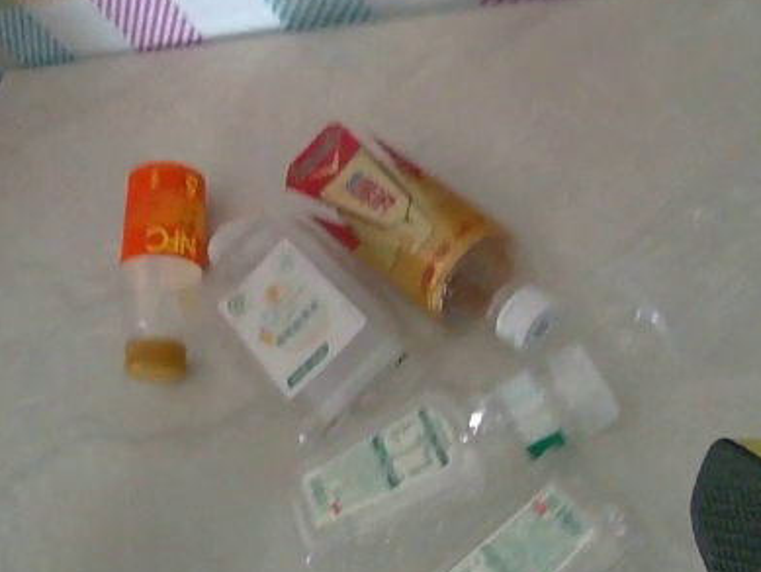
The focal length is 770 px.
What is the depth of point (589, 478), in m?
0.37
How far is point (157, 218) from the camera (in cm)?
52.6
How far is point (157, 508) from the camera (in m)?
0.48
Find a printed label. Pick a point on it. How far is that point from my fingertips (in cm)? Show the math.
Where the fingertips would meet: at (314, 485), depth ≈ 9.3 cm
Printed label: at (292, 318), depth ≈ 44.1 cm
Ahead = object depth - fingertip depth = 44.1 - 9.3 = 34.8 cm
Right of the fingertips ≈ -0.7 cm
Down from the fingertips ≈ 3.6 cm
Distance = √(ahead² + right² + down²) = √(34.8² + (-0.7)² + 3.6²) = 35.0 cm
